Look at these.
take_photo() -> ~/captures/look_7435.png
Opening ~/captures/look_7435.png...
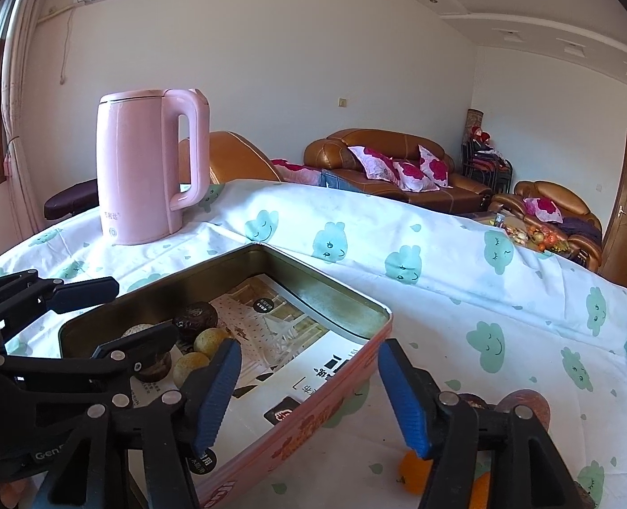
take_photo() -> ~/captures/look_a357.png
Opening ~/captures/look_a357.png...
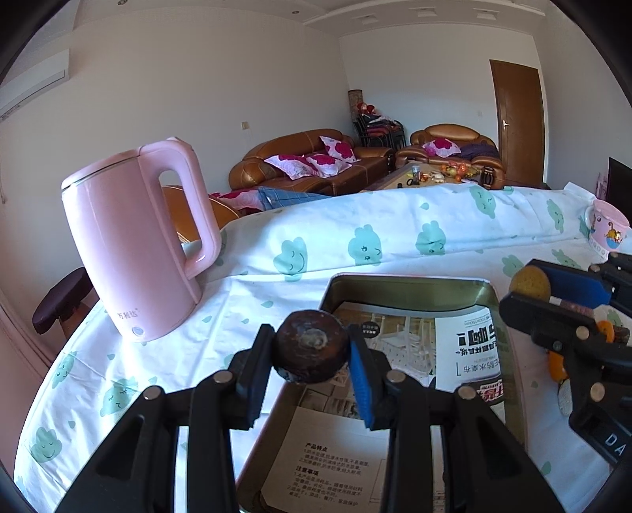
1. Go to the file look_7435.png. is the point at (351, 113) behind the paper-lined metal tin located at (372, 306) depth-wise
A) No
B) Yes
B
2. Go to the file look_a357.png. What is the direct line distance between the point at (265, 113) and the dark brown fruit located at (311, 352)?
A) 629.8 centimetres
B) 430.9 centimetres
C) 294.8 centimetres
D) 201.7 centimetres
C
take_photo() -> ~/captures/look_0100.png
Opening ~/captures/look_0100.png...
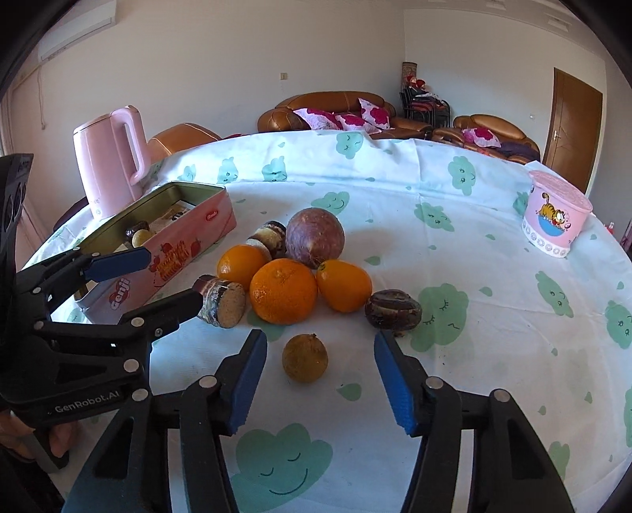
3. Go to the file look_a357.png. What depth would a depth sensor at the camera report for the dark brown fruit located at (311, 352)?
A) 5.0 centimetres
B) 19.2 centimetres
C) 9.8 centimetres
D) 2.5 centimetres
C
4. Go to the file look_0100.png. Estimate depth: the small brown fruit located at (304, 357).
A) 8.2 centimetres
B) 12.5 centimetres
B
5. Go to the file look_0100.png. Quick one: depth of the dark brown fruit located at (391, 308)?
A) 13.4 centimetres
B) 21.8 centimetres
A
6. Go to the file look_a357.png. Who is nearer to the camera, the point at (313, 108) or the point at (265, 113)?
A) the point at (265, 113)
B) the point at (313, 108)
A
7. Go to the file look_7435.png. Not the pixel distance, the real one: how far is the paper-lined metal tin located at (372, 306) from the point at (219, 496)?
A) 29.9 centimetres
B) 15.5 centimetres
B
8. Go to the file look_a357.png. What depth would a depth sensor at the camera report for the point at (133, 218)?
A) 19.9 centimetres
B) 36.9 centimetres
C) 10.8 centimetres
A
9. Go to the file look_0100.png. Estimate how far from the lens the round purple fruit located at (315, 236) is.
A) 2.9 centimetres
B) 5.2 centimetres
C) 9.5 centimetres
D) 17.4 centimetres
D
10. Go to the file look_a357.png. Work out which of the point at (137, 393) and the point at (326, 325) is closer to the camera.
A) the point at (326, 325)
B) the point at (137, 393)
A
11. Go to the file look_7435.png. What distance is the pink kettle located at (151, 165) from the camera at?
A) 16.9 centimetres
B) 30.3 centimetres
B
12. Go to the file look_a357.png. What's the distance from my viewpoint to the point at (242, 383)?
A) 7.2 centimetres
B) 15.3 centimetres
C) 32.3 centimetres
A
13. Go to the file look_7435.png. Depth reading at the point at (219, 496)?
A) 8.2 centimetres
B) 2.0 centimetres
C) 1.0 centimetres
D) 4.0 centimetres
A
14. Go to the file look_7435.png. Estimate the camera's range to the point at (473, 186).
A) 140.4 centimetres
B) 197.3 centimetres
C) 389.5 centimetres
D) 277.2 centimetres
D
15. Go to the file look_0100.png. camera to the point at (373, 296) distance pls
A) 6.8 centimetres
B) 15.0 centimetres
B
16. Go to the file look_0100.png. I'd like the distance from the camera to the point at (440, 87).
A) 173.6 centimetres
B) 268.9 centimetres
B
